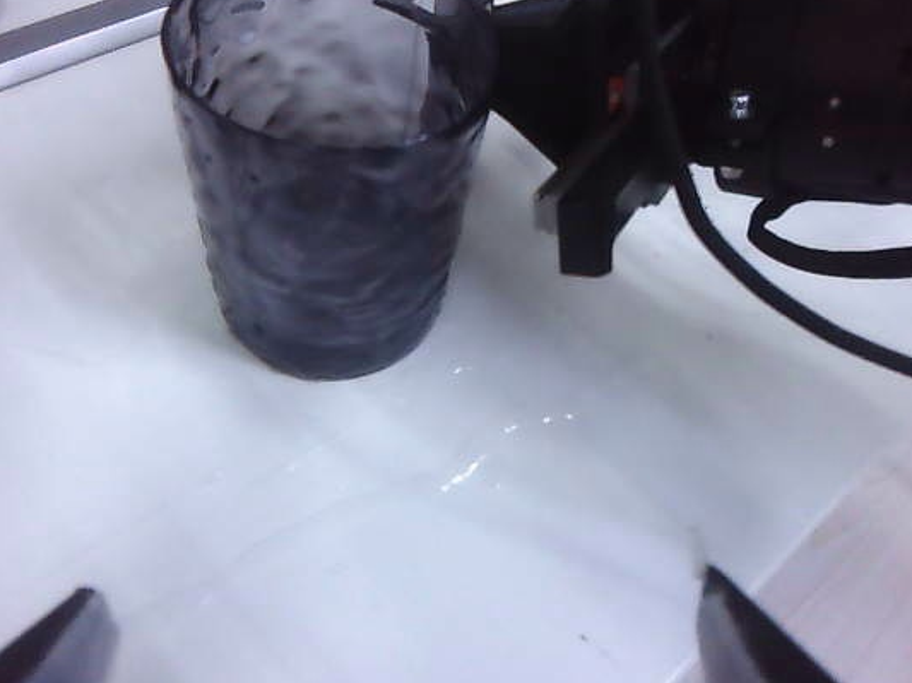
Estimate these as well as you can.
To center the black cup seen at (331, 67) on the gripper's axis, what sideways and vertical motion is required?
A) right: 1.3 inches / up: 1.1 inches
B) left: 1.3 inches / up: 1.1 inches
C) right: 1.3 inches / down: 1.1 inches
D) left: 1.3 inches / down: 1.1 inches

B)

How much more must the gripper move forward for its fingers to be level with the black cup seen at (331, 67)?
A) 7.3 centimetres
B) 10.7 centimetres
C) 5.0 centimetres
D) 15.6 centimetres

D)

